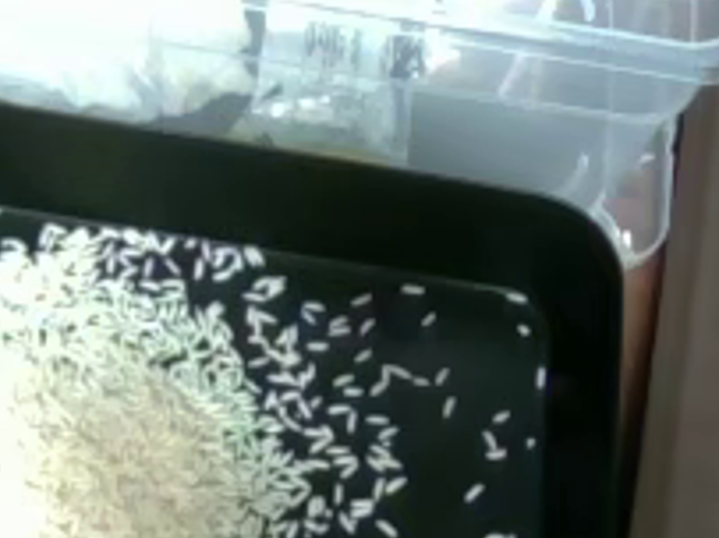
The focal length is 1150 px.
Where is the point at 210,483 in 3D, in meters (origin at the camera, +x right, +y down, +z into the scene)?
(-0.042, 0.060, 0.317)

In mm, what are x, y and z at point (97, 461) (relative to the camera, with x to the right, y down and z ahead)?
(-72, 54, 315)

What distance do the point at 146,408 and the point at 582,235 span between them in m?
0.133

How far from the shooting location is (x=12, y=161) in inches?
13.38

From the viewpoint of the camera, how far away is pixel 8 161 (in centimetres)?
34.0

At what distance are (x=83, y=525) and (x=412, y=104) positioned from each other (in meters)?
0.143

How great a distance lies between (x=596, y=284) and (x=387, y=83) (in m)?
0.084

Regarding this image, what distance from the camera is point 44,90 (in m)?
0.329

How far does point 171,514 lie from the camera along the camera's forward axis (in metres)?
0.311

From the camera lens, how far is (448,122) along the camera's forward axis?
316 millimetres

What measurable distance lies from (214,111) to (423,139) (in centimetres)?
5.9

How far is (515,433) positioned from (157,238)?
0.404 ft

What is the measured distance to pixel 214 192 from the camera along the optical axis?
0.342 m

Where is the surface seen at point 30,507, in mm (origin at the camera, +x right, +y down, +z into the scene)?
(-90, 65, 309)

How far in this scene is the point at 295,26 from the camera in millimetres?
286

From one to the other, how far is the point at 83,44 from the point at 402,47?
0.083m

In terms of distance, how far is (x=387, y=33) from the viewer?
283 millimetres

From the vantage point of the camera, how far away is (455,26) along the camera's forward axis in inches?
10.91
